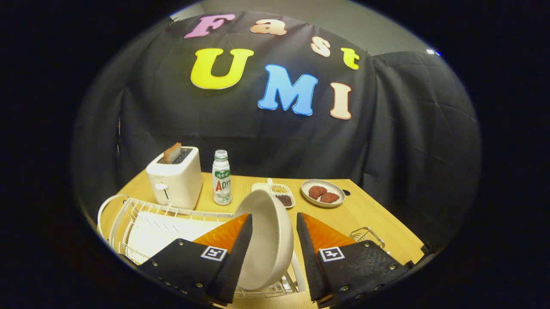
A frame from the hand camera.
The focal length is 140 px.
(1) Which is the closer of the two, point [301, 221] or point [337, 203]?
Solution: Point [301, 221].
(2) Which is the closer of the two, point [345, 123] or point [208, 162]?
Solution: Point [208, 162].
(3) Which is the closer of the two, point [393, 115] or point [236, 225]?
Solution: Point [236, 225].
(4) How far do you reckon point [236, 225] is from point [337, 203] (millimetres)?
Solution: 490 millimetres.
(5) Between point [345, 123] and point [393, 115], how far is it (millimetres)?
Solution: 429 millimetres.
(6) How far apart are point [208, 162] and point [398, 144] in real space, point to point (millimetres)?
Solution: 1209 millimetres.
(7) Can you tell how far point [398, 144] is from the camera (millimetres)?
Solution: 719 millimetres.
